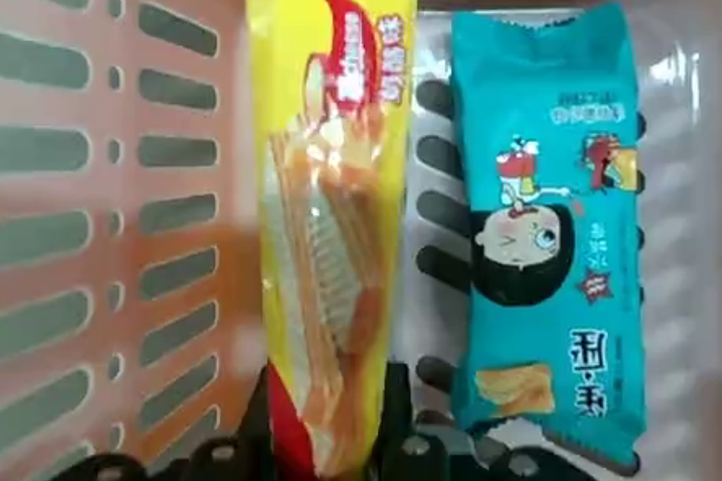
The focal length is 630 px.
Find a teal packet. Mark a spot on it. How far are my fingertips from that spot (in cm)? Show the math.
Where the fingertips would meet: pixel (339, 391), depth ≈ 15.6 cm
Teal packet: pixel (546, 118), depth ≈ 17.1 cm
Forward = object depth - fingertip depth = 17.1 - 15.6 = 1.5 cm
Right of the fingertips ≈ 5.5 cm
Down from the fingertips ≈ -6.9 cm
Distance = sqrt(forward^2 + right^2 + down^2) = sqrt(1.5^2 + 5.5^2 + (-6.9)^2) = 9.0 cm
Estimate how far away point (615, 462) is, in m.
0.204
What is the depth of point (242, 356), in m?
0.211
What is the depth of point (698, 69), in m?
0.195
